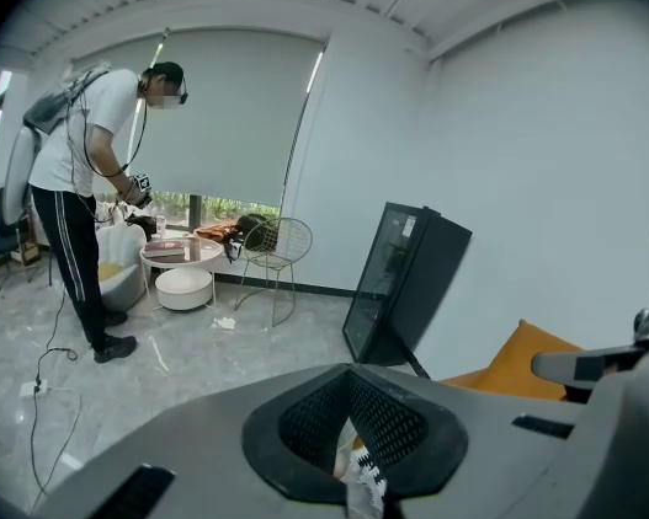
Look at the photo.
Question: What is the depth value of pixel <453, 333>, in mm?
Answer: Around 878mm

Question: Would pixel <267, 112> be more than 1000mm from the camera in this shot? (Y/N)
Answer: Y

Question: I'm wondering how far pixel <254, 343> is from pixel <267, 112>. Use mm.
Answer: Around 1835mm

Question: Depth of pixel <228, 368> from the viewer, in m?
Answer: Around 0.884m

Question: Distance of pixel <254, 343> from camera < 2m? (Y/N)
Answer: Y

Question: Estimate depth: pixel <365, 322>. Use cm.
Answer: Around 108.4cm

